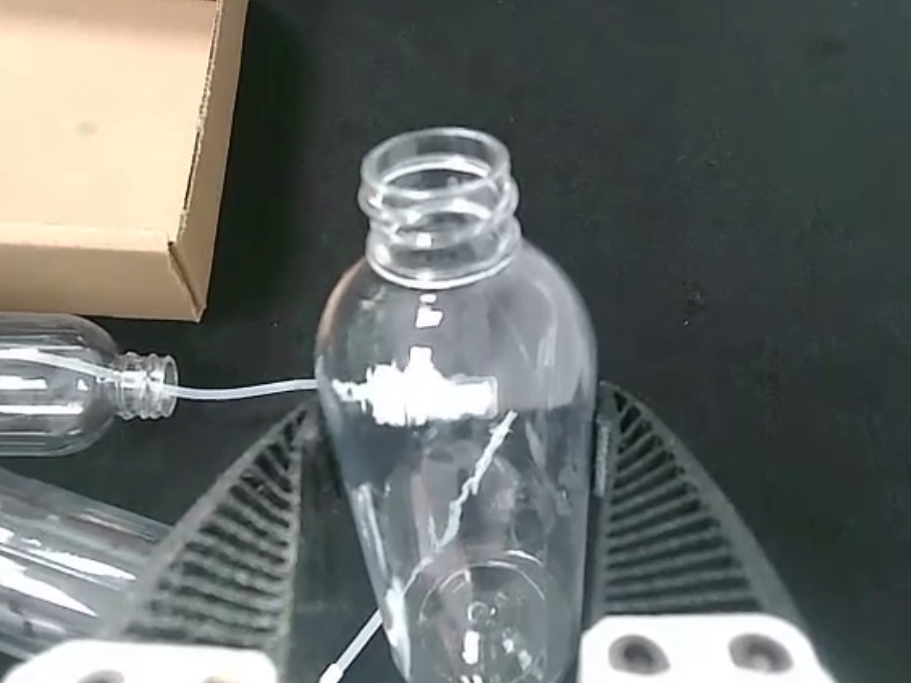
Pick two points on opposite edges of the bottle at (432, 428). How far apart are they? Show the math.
Real size ≈ 4.4 cm
Opposite edges: (336, 456), (594, 384)
Apparent size = √((594 - 336)² + (456 - 384)²) = 268 px
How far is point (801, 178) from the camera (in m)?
0.320
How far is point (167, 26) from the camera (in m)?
0.315
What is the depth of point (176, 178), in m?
0.284
